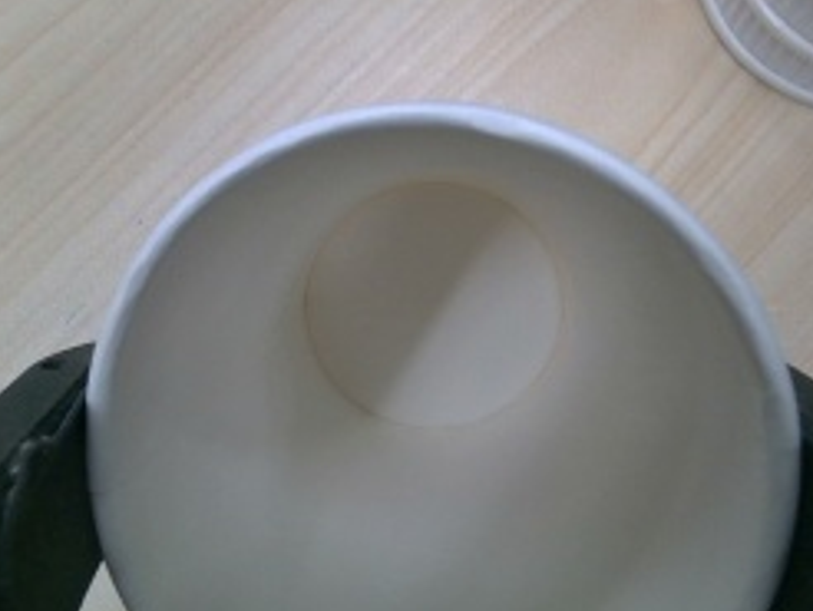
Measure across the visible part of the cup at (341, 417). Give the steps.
Real size ≈ 7.4 cm
Endpoints: (90, 417), (794, 417)
Size in pixels = 794 − 90 = 704 px
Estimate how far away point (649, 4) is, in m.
0.182
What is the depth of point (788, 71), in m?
0.170
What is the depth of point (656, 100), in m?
0.179
